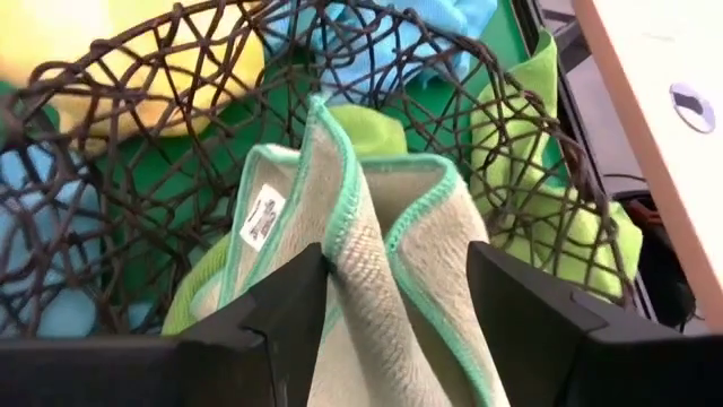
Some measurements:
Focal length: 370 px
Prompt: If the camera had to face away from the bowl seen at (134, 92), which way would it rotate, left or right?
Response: Right

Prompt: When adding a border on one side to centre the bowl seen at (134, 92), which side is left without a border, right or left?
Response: Right

